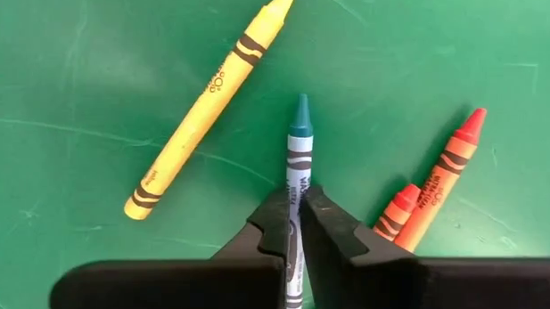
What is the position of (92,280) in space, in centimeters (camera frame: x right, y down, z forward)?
(-2.2, 1.5, 3.4)

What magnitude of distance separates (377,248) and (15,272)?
5.51 inches

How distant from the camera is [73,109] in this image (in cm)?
9.8

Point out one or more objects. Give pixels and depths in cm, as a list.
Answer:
- yellow crayon (206, 108): 9.2 cm
- blue crayon (298, 175): 10.3 cm

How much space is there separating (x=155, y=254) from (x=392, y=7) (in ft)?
0.415

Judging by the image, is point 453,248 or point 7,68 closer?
point 7,68

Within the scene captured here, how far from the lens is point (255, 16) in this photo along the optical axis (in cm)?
9.3

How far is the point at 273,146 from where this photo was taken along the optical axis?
0.107 m

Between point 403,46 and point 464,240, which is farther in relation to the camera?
point 464,240

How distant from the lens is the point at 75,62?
94 mm

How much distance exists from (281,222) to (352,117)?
0.050m

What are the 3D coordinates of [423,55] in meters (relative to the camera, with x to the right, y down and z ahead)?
(0.051, -0.034, 0.100)

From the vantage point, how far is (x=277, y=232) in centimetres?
7.0

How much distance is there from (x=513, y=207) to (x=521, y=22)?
2.82 inches

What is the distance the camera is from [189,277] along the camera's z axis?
3.4 cm

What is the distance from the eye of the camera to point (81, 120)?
10.0 cm

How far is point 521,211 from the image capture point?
4.78 inches
